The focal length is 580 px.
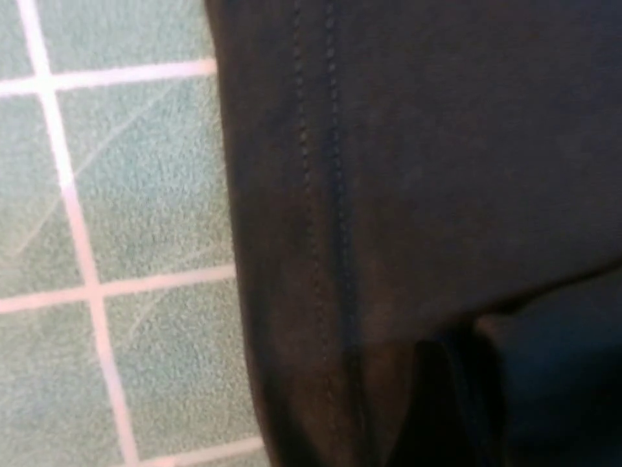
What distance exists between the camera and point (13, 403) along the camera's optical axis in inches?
4.66

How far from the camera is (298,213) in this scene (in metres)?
0.114

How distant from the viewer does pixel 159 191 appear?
11.2 centimetres

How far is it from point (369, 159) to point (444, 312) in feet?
0.120

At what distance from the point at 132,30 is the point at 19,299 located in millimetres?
54

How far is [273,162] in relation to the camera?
4.39 inches

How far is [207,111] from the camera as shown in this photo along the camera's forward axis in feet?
0.360

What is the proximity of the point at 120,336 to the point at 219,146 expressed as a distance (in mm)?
42

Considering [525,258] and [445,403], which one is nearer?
[445,403]

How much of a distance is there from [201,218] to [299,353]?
0.034 m

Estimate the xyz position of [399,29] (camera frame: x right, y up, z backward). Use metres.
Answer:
(0.016, 0.038, -0.108)

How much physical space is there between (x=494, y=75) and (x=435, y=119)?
0.014m

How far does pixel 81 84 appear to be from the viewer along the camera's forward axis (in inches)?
4.20

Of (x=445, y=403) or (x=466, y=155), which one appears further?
(x=466, y=155)

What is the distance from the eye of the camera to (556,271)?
4.80 inches

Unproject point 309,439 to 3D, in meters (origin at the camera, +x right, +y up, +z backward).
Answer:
(0.000, -0.044, -0.126)

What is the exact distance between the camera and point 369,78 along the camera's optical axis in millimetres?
110

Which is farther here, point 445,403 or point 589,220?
point 589,220

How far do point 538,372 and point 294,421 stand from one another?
5.3 centimetres

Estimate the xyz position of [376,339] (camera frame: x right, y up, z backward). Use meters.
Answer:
(0.014, -0.022, -0.122)

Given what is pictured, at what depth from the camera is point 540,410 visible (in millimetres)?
123
